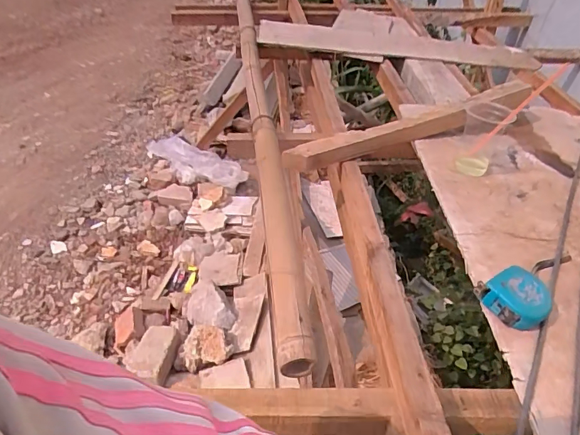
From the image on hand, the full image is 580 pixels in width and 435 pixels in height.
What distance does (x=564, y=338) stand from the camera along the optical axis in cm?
52.6

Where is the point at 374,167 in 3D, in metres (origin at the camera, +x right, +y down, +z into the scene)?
(0.470, -0.275, 2.382)

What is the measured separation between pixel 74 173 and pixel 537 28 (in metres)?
2.323

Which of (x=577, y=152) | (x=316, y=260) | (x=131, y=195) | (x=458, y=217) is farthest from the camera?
(x=131, y=195)

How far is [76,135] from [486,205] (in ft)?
6.994

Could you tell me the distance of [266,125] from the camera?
3.130 ft

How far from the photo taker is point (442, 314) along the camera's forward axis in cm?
191.4

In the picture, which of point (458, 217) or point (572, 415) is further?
point (458, 217)

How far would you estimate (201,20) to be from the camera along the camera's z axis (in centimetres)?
147.2

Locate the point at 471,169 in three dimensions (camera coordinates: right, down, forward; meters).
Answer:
(0.344, -0.091, 0.801)

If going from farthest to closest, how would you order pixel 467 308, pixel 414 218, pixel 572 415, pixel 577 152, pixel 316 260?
pixel 414 218, pixel 467 308, pixel 316 260, pixel 577 152, pixel 572 415

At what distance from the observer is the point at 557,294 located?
22.66 inches

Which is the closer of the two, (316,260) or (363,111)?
(316,260)

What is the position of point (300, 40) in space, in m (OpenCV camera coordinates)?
(0.028, -0.454, 1.133)

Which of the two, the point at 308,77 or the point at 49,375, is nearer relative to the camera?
the point at 49,375

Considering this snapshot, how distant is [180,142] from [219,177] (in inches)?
9.83

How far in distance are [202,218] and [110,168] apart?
23.62 inches

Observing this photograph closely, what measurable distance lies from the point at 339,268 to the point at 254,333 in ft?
1.600

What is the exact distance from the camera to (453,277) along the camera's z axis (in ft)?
8.165

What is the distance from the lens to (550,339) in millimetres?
522

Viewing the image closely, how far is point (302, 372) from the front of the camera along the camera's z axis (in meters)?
0.559

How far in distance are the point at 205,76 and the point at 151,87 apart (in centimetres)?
31.1

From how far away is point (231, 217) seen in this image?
1963 mm
